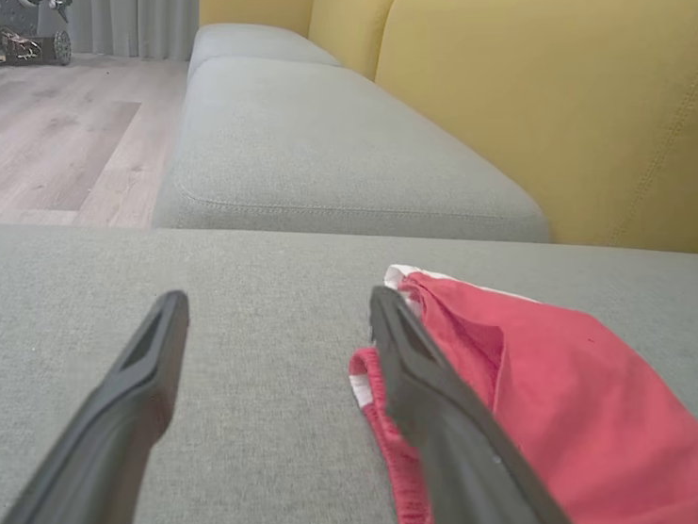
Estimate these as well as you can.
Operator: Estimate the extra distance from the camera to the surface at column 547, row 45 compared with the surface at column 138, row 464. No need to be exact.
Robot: The surface at column 547, row 45 sits 723 mm further back.
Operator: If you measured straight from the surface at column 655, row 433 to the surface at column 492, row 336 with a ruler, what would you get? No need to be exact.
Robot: About 84 mm, straight-line.
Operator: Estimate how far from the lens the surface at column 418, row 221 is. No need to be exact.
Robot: I'd estimate 626 mm.
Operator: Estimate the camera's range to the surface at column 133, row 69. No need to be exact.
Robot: It's about 2776 mm away.
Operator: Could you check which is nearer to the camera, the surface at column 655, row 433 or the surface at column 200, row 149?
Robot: The surface at column 655, row 433, it seems.
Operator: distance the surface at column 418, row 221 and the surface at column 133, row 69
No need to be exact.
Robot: 2860 mm
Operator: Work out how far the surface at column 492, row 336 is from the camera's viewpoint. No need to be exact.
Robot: Around 217 mm.
